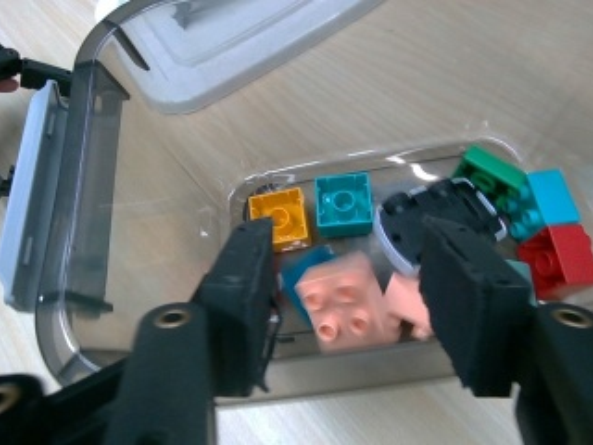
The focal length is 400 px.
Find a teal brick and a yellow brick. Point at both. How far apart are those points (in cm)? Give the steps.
Teal brick: pixel (343, 203), depth ≈ 24.1 cm
Yellow brick: pixel (282, 216), depth ≈ 24.2 cm
Gap across the image ≈ 3.7 cm
Depth gap = 24.2 - 24.1 = 0.1 cm
Total distance = √(gap across the image² + depth gap²) = √(3.7² + 0.1²) = 3.7 cm
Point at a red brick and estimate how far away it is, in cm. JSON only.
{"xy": [562, 258], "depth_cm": 20.0}
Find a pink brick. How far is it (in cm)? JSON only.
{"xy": [343, 301], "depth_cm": 19.7}
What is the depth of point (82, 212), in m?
0.138
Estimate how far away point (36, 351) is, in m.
0.249
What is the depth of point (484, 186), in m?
0.219
